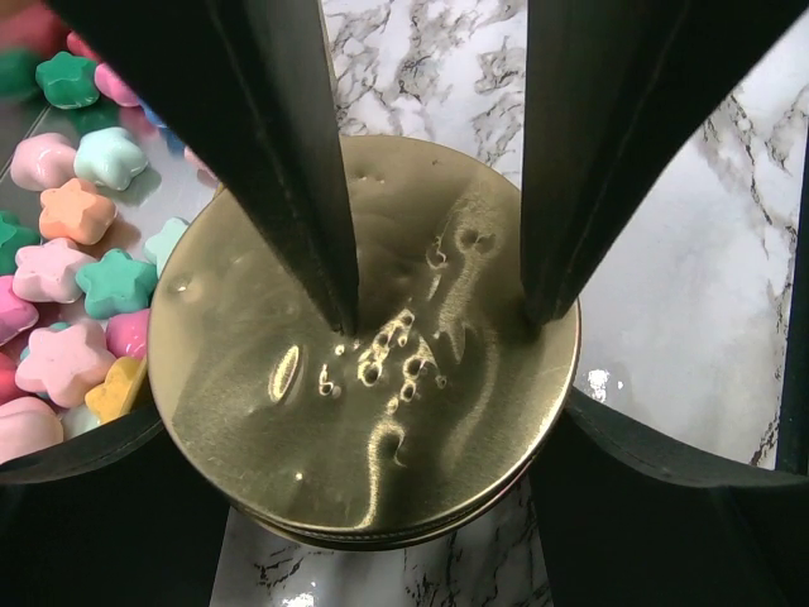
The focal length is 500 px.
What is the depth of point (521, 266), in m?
0.09
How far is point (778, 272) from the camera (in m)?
0.17
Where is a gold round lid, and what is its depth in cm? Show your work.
Position in the image: (377, 436)
Edge pixels: (170, 431), (518, 282)
Size in the image = √((518 - 170)² + (431 - 282)²) = 379 px
Real size ≈ 6.6 cm
Depth = focal length × real size / size in the image = 500 × 6.6 / 379 = 8.7 cm
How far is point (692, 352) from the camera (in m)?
0.16
